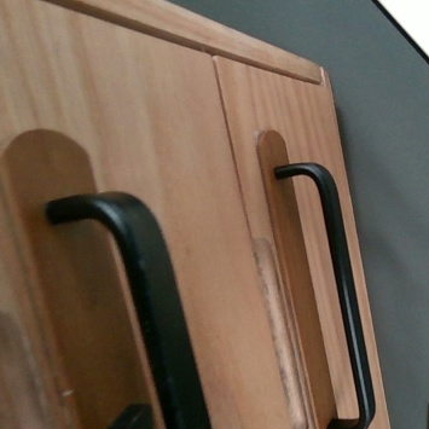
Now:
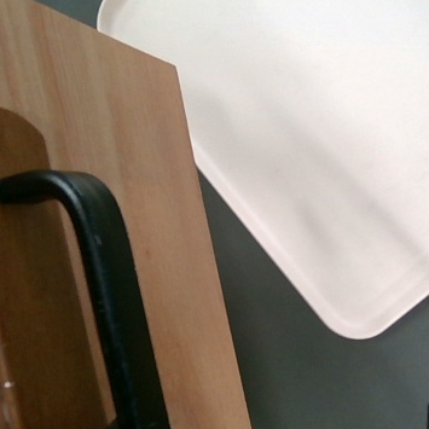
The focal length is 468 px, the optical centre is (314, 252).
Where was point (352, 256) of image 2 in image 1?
out of view
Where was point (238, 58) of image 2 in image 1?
out of view
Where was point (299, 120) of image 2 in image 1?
out of view
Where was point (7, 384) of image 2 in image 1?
moved
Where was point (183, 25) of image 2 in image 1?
out of view
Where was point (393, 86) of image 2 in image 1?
out of view
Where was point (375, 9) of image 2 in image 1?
out of view
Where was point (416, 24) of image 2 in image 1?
out of view
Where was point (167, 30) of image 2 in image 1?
out of view
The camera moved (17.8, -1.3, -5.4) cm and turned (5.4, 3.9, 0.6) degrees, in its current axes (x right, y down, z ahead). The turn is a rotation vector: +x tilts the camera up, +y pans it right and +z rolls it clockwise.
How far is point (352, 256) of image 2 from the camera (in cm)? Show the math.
Match in image 1: out of view, so can't triangulate
Estimated depth: about 37.2 cm
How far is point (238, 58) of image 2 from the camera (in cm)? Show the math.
Match in image 1: out of view, so can't triangulate
Estimated depth: about 38.3 cm
